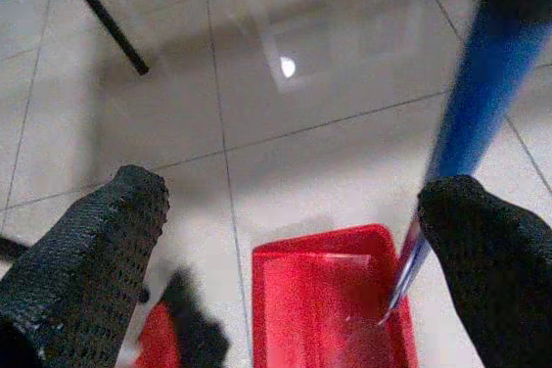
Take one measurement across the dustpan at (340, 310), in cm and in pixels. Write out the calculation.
Actual size ≈ 26.8 cm
Edges: (252, 313), (409, 309)
Size in the image = √((409 − 252)² + (313 − 309)²) = 157 px
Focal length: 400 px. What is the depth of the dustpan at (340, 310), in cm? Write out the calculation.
Depth = focal length × actual size ÷ size in the image = 400 × 26.8 ÷ 157 = 68.3 cm
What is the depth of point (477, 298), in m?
0.078
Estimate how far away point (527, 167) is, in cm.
70.1
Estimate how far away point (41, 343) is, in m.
0.053
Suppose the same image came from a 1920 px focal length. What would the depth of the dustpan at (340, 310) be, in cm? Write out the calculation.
Depth = focal length × actual size ÷ size in the image = 1920 × 26.8 ÷ 157 = 327.7 cm
